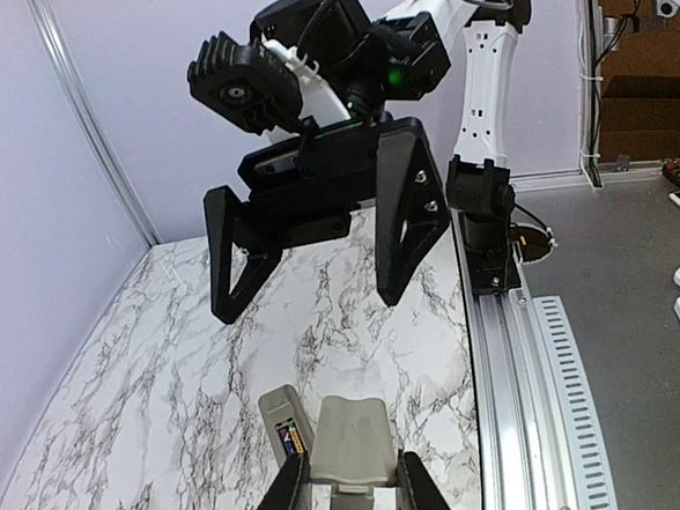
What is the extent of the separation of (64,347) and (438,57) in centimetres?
80.1

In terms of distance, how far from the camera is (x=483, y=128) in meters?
0.45

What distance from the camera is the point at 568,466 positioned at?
0.946 feet

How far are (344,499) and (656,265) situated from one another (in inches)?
22.68

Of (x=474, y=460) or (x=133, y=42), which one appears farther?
(x=133, y=42)

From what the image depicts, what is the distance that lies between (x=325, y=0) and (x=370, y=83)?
73 mm

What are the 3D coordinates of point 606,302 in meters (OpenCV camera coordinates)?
(0.345, 0.059, 0.422)

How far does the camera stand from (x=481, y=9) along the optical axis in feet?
1.29

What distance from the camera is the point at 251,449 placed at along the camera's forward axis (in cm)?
40.6

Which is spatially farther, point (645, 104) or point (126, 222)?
point (645, 104)

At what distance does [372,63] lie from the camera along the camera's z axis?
0.26 m

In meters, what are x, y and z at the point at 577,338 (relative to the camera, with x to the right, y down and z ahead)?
(0.283, 0.097, 0.398)

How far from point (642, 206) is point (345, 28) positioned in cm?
60.6

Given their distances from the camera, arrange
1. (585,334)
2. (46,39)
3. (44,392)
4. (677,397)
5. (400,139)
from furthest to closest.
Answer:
(46,39) > (44,392) > (585,334) > (677,397) > (400,139)

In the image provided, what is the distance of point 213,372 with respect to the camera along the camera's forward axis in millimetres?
517

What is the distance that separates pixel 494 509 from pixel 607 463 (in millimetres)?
121

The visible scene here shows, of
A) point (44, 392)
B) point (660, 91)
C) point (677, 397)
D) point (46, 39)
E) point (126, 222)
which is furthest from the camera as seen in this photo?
point (660, 91)

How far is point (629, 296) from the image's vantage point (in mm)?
413

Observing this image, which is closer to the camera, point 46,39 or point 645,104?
point 46,39

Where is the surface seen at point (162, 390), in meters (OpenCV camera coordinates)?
(-0.262, 0.197, 0.511)

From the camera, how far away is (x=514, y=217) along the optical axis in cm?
60.6

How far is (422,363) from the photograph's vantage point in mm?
442

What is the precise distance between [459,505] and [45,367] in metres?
0.73
